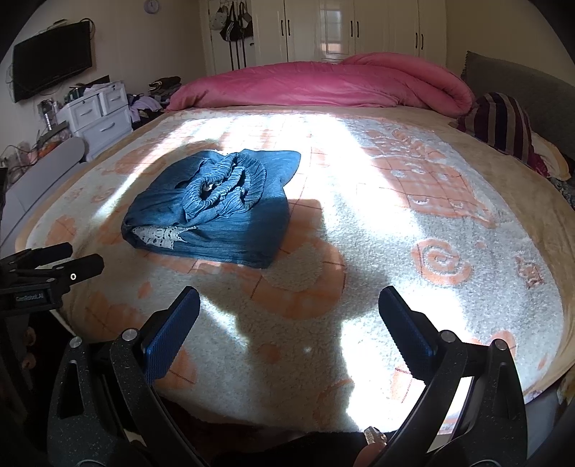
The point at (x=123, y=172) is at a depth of 0.41m.
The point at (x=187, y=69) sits 2.20m from the camera.
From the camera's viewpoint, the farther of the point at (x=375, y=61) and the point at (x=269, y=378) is the point at (x=375, y=61).
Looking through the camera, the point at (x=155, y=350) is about 0.06m away.
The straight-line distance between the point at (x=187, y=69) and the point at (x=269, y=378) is 3.38m.
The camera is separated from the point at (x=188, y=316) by 0.09m.
